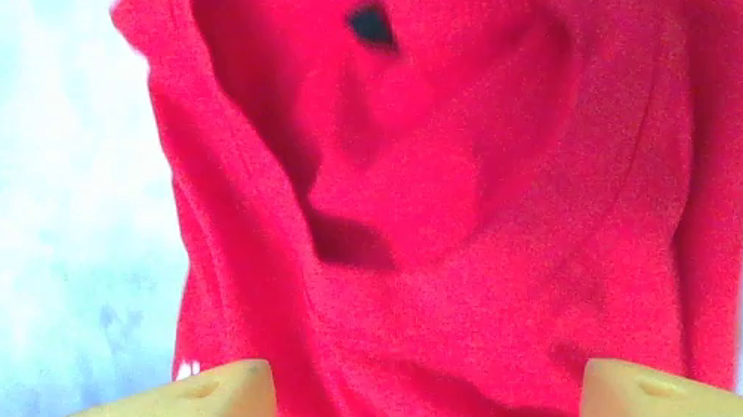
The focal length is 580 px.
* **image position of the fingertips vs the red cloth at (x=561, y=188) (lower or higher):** lower
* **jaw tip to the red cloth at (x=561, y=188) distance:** 7.6 centimeters
